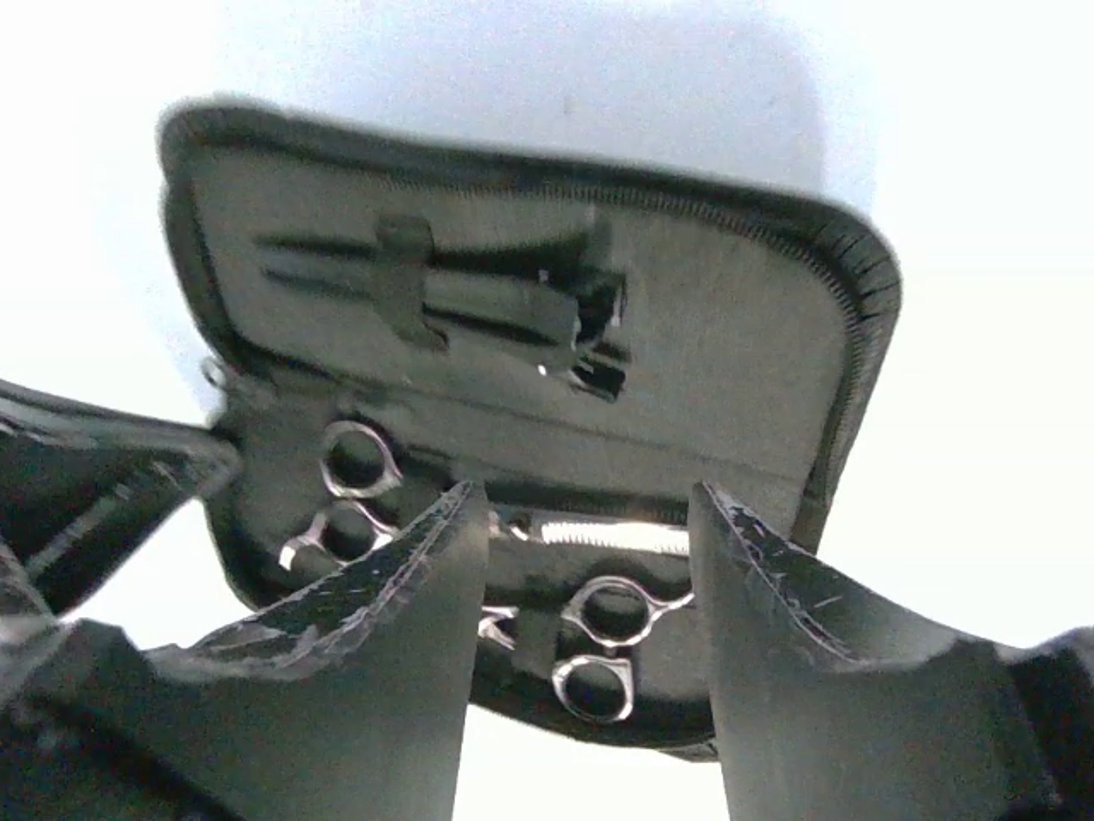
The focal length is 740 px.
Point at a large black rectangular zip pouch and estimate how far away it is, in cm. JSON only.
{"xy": [597, 332], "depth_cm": 19.6}
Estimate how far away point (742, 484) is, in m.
0.224
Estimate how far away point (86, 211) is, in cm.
26.9
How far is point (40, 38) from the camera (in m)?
0.256
